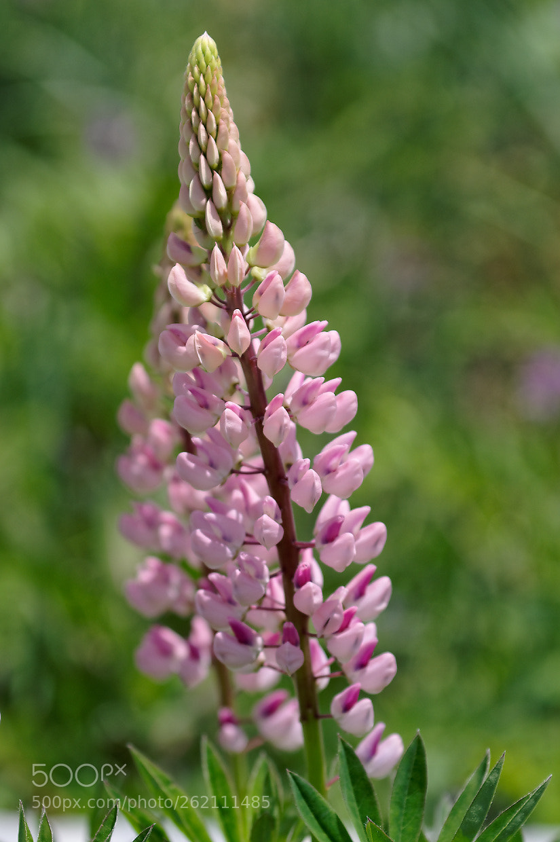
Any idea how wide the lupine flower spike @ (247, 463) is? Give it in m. 0.054 metres
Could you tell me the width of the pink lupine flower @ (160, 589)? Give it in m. 0.014 metres
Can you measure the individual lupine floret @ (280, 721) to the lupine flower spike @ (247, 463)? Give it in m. 0.066 metres
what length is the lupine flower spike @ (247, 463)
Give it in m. 0.168 metres
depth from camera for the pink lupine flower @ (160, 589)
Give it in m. 0.343 metres
